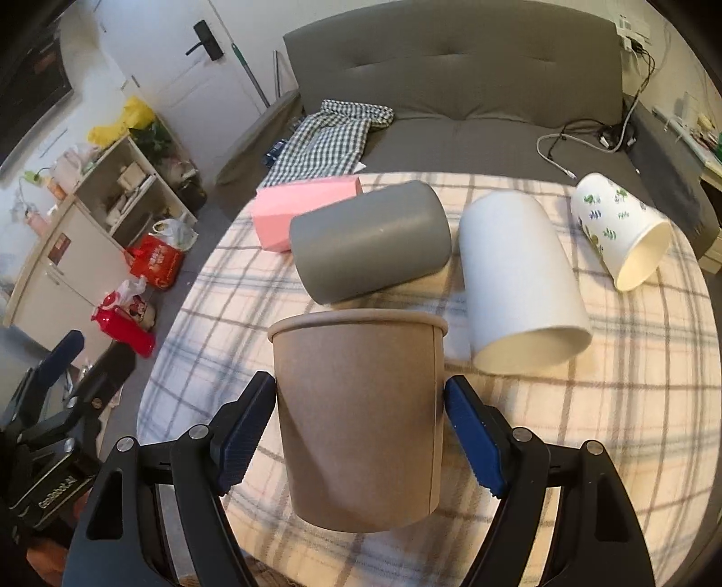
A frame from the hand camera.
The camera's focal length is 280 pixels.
the surface at (204,154) distance from viewpoint (cm) = 144.7
depth offset the surface at (199,227) relative to the surface at (597,336) (cm) = 135.4
more distant: the surface at (458,294) or the surface at (495,308) = surface at (458,294)
the surface at (279,391) distance to camera (cm) = 10.6
Euclidean distance the surface at (279,391) to the surface at (495,308) (cm) = 10.5
the surface at (582,258) observed depth (cm) = 17.6
